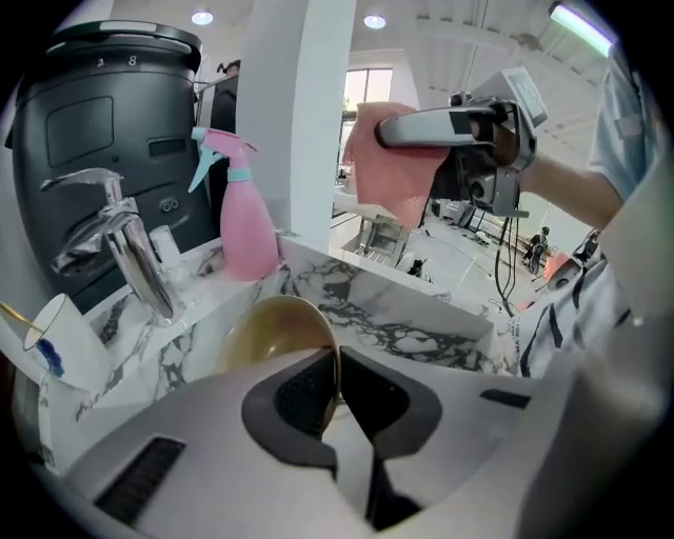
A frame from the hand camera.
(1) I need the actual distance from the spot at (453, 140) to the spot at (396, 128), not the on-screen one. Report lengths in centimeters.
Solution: The distance is about 4.7 centimeters.
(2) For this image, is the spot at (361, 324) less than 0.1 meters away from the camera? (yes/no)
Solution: no
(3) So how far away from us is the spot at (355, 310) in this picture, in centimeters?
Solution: The camera is 25.0 centimeters from the spot at (355, 310).
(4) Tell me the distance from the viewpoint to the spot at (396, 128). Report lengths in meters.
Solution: Approximately 0.096 meters.
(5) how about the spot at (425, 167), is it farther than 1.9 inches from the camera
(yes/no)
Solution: yes
